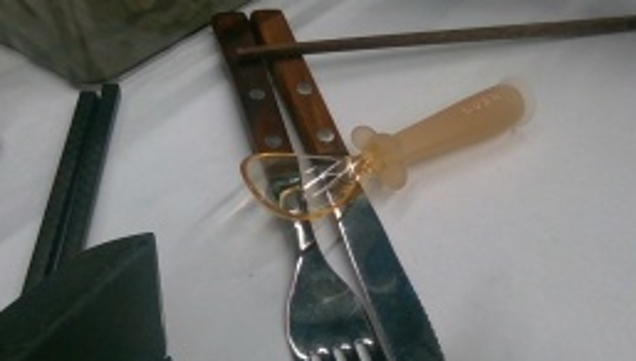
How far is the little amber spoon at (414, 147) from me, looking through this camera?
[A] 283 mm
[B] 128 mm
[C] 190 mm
[C] 190 mm
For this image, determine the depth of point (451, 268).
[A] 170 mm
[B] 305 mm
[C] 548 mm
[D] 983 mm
[A] 170 mm
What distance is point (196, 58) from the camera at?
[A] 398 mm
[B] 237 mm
[B] 237 mm
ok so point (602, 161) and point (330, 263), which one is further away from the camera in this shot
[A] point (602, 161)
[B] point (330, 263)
[A] point (602, 161)
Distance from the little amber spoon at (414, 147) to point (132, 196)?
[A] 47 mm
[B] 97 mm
[B] 97 mm
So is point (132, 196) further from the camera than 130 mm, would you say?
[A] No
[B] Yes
[B] Yes
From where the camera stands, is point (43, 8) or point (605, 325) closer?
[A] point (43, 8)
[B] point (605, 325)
[B] point (605, 325)
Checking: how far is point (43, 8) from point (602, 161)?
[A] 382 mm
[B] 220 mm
[B] 220 mm
